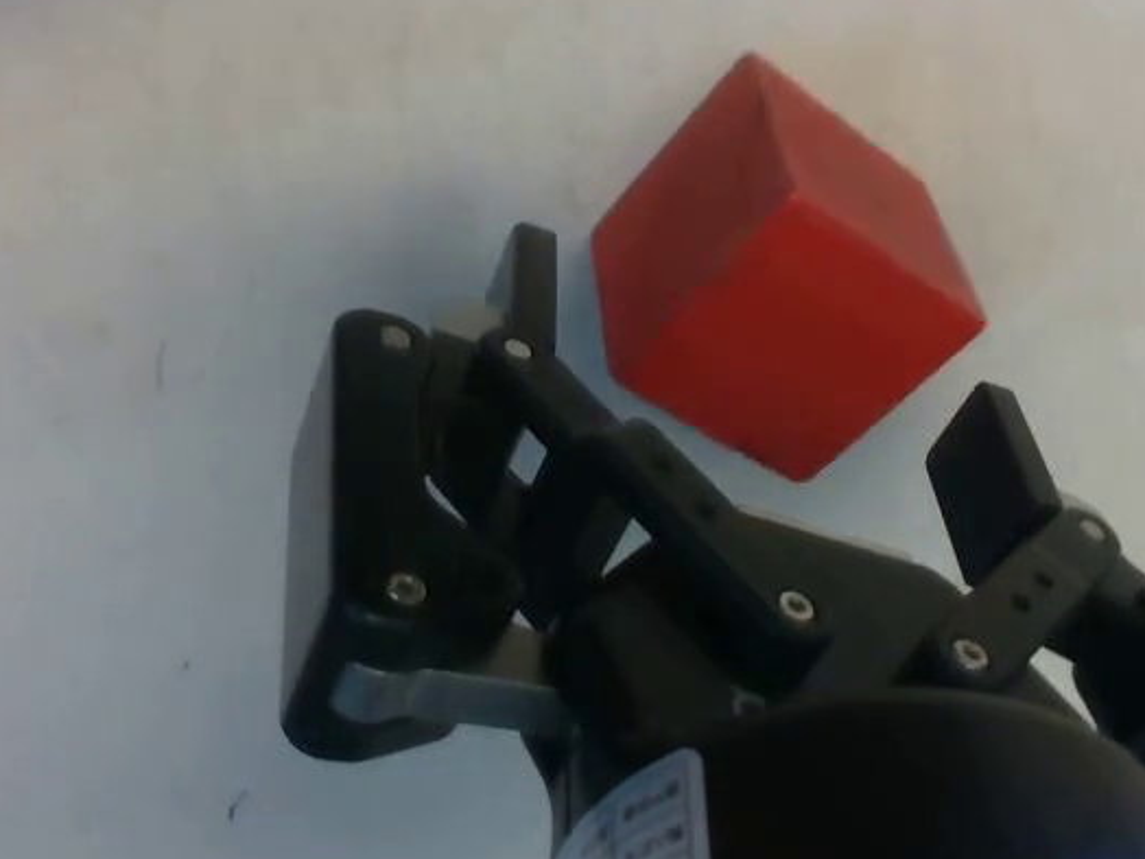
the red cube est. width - 6.7 cm
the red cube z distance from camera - 22.6 cm
